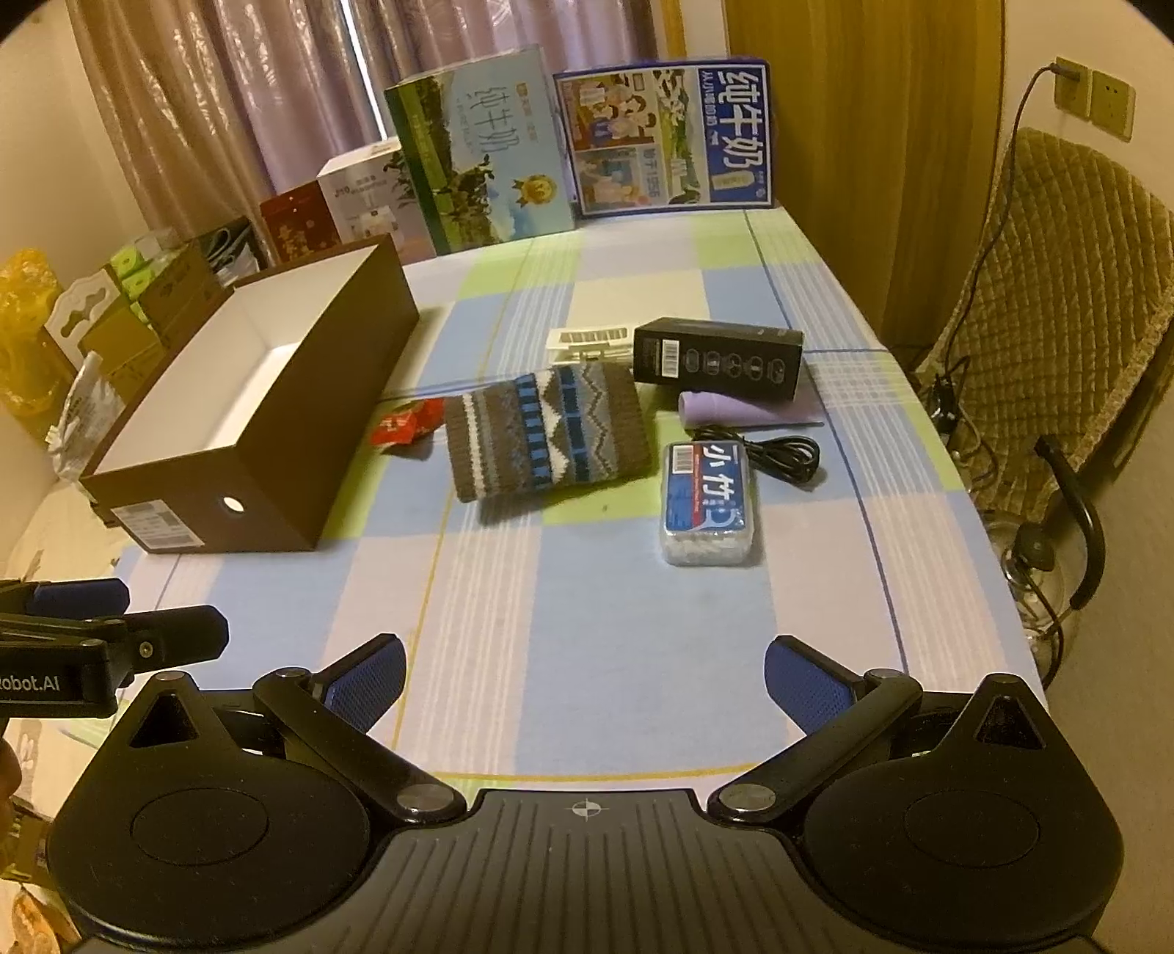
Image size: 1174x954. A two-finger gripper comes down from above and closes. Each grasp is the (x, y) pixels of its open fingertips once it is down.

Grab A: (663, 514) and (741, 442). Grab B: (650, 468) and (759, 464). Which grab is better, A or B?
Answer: B

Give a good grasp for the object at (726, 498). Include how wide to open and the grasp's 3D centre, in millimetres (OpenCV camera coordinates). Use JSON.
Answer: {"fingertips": [[647, 508], [764, 508]], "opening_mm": 78, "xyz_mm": [79, 0, 359]}

